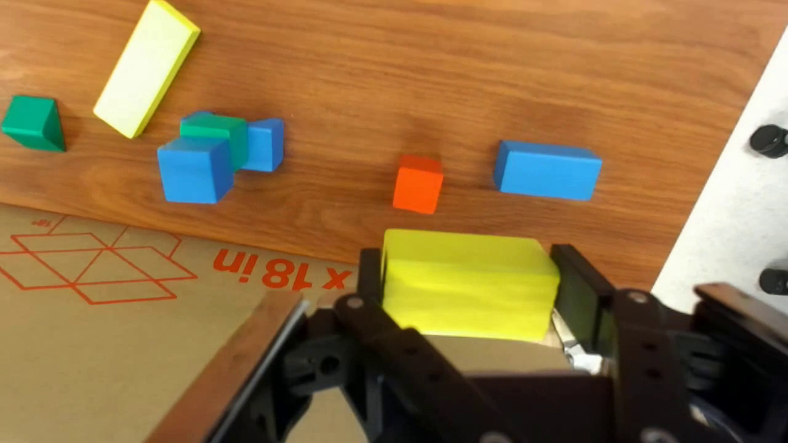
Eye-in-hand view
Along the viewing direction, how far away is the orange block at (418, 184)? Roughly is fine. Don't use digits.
Thirty centimetres.

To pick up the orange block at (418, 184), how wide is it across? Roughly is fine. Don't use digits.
Three centimetres.

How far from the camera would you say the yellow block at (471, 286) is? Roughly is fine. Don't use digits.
Fifteen centimetres.

